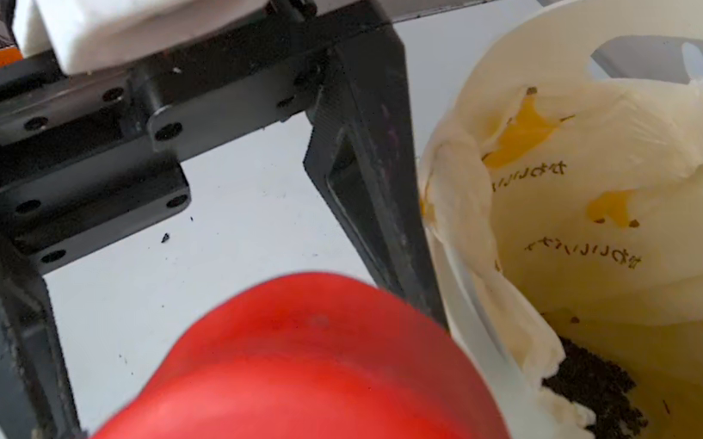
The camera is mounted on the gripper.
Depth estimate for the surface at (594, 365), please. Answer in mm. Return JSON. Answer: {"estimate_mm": 501}
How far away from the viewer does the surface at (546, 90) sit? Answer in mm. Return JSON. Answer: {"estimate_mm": 321}
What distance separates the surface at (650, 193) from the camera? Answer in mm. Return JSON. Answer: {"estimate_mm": 379}
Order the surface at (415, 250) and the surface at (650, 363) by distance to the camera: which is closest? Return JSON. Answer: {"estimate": "surface at (415, 250)"}
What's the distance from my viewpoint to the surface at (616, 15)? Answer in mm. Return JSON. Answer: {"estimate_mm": 302}
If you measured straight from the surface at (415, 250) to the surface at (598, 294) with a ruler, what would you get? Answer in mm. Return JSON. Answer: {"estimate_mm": 321}
